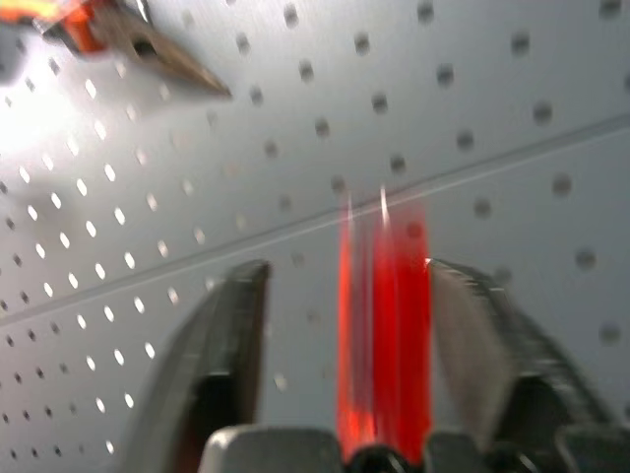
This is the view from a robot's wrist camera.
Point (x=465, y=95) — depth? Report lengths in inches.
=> 6 in
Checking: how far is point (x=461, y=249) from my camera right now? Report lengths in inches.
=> 6 in
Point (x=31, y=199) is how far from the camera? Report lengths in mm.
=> 238 mm
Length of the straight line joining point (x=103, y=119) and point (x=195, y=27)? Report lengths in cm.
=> 7 cm
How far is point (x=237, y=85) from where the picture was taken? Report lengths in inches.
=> 7 in
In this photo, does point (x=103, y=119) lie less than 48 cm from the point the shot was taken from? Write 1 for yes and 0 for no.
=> 1
